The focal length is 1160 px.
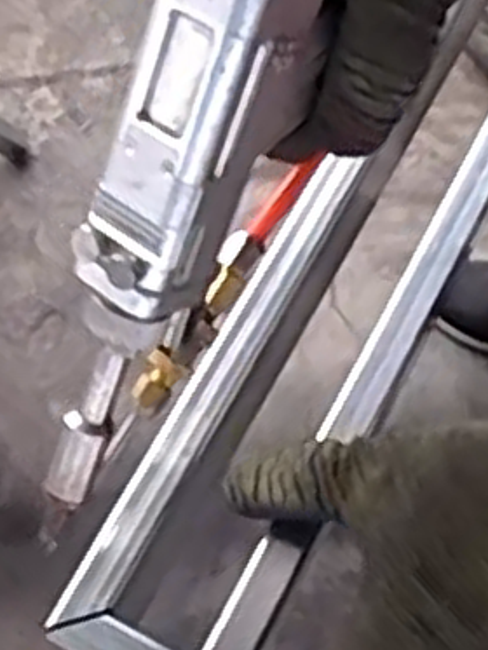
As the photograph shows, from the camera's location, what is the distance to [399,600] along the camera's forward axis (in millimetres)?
409

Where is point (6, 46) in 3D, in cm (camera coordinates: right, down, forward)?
(-32.3, -37.7, 158.6)

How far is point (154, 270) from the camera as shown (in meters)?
0.349

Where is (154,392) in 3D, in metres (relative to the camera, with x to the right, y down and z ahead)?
(-0.032, 0.025, 0.418)

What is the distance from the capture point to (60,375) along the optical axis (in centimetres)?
132.0

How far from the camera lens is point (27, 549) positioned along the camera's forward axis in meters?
1.294

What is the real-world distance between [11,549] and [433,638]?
0.954m

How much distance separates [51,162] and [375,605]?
3.699 feet

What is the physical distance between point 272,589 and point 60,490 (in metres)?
0.111

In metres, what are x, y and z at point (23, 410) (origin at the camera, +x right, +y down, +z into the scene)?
(-0.243, 0.094, 1.273)

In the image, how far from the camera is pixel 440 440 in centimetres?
43.1

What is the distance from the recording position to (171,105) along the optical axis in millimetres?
334

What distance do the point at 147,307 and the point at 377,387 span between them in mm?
178

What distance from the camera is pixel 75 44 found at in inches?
61.21

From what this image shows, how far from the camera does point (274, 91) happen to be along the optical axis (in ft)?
1.114

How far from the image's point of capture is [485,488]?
0.413 metres
